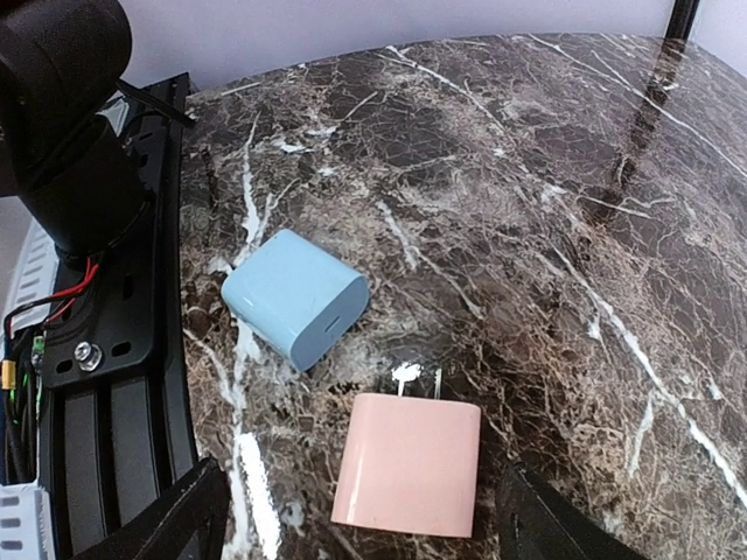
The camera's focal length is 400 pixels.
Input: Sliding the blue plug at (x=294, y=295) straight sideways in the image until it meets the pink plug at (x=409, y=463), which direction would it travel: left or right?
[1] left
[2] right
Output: [2]
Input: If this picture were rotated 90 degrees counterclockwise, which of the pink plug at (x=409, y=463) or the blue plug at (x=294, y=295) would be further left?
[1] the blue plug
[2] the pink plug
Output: [1]
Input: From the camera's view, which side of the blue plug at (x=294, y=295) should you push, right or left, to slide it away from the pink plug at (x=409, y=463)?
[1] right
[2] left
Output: [1]
